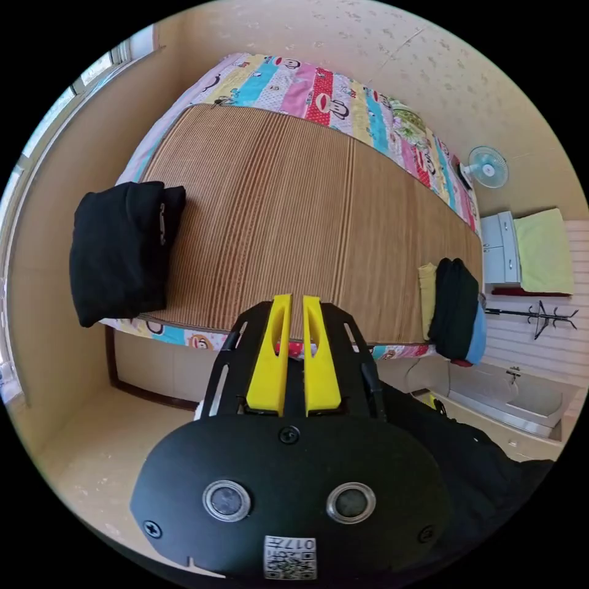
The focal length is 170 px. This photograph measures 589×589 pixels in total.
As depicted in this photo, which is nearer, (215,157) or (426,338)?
(215,157)

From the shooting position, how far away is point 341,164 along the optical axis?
51.7cm

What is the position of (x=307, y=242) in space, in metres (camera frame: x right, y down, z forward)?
(0.030, -0.177, 0.508)

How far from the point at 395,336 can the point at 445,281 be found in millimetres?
330

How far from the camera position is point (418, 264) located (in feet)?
2.125

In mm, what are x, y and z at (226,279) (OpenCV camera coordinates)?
(-197, -59, 451)

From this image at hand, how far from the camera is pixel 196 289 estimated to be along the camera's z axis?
42.6cm

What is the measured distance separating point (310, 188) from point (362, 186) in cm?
22.7

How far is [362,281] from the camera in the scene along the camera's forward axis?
57.0cm

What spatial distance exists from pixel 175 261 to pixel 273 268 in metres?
0.288

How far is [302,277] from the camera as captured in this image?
515 millimetres

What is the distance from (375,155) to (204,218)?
29.68 inches

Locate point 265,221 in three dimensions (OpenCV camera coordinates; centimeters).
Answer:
(-9.6, -23.4, 47.1)

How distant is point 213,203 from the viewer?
0.419 m

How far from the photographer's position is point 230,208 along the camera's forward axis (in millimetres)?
434

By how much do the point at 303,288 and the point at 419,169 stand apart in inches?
38.96

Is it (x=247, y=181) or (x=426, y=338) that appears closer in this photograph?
(x=247, y=181)

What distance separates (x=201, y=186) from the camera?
40.2 cm

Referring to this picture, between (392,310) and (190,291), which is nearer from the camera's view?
(190,291)

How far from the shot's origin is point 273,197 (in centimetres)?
46.9

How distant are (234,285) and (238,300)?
0.044 meters
